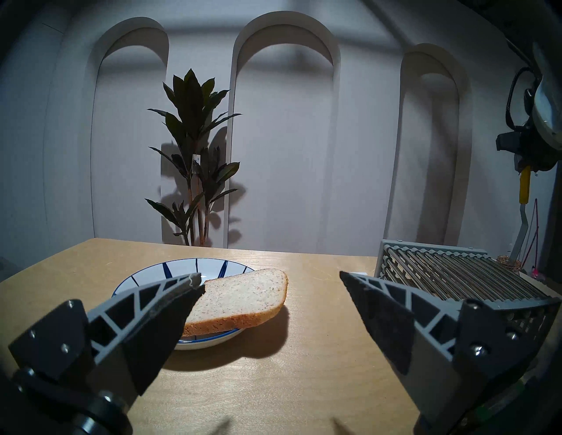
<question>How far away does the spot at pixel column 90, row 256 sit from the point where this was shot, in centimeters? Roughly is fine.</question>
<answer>40 cm</answer>
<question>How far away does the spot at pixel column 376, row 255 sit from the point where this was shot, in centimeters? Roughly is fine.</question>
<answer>170 cm</answer>
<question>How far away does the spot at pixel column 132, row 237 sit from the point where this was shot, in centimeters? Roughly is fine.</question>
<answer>179 cm</answer>
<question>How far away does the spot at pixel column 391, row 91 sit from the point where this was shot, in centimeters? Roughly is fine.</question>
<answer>148 cm</answer>
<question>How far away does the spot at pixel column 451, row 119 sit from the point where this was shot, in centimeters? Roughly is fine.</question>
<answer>171 cm</answer>
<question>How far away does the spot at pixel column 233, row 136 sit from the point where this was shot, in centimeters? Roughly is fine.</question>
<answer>169 cm</answer>
